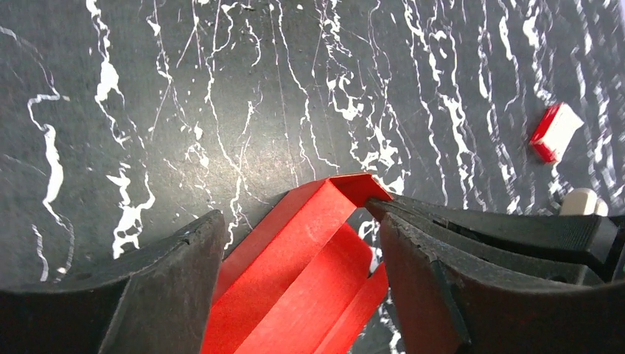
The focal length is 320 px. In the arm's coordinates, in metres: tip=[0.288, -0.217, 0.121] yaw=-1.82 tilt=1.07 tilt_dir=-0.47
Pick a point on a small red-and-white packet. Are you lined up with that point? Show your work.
Small red-and-white packet: pixel (561, 123)
Going straight down, the gripper lands at: (286, 219)
Gap right in the picture ≈ 0.373 m
Gap up in the picture ≈ 0.123 m
Picture right, in the arm's axes = (cos(yaw), sin(yaw)) = (cos(-1.82), sin(-1.82)) = (-0.247, -0.969)
Picture up, in the arm's axes = (-sin(yaw), cos(yaw)) = (0.969, -0.247)
Move = gap right × picture right + gap up × picture up = 0.373 × (-0.247, -0.969) + 0.123 × (0.969, -0.247) = (0.027, -0.392) m
New position = tip + move = (0.288, -0.217) + (0.027, -0.392) = (0.315, -0.609) m
Distance to move = √(0.027² + (-0.392)²) = 0.393 m
Lined up (within 0.02 m)? 0.393 ≥ 0.02, so no
